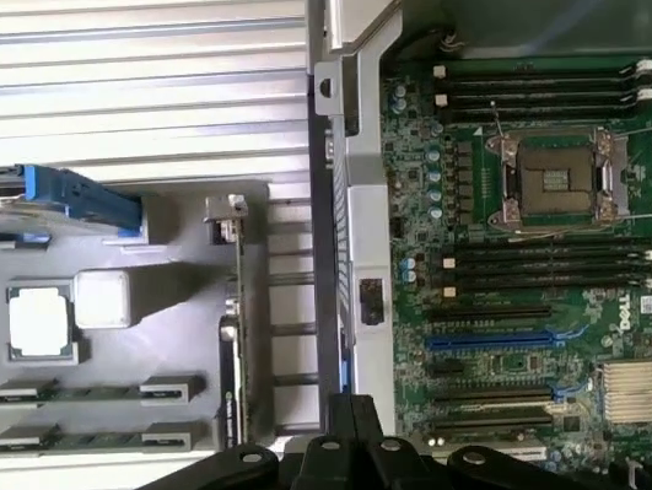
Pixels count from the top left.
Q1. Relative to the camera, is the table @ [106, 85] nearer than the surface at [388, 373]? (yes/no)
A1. No

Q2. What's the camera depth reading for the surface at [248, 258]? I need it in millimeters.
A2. ~366 millimetres

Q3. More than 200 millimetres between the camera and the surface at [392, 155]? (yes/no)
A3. Yes

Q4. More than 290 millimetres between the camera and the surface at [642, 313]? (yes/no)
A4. Yes

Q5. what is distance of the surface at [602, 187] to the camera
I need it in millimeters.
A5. ~357 millimetres

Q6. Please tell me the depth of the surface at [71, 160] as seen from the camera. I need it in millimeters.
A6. ~375 millimetres

